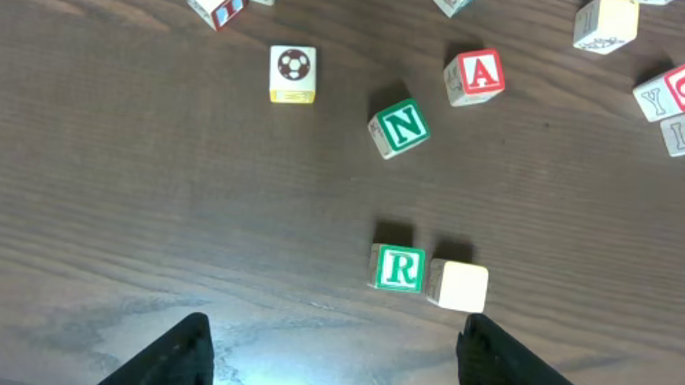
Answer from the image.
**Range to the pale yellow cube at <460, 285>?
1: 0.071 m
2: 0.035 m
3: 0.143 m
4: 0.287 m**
4

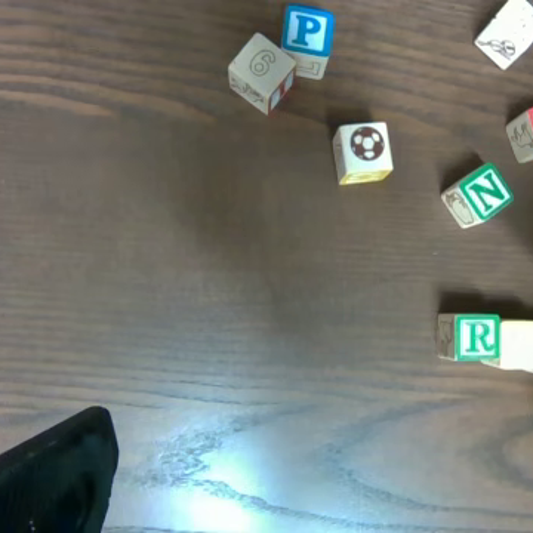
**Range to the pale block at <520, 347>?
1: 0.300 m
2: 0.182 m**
1

